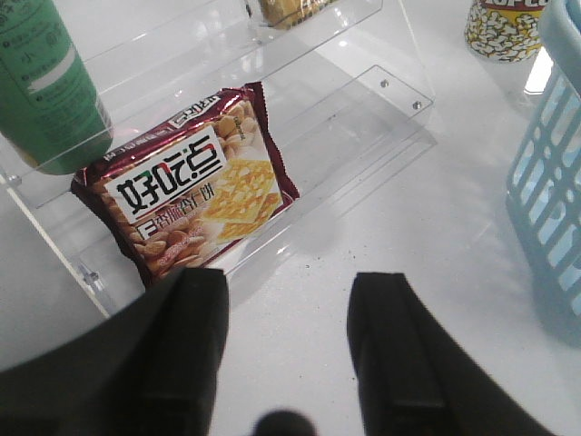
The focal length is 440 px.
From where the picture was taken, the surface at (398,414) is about 2.8 in away.
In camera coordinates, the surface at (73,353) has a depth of 3.0 in.
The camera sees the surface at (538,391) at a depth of 12.5 in.
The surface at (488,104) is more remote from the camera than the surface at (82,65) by 7.7 in.
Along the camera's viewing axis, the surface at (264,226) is 15.1 in out.
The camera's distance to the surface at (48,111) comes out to 10.6 in.
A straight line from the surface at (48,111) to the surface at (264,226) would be 7.3 in long.
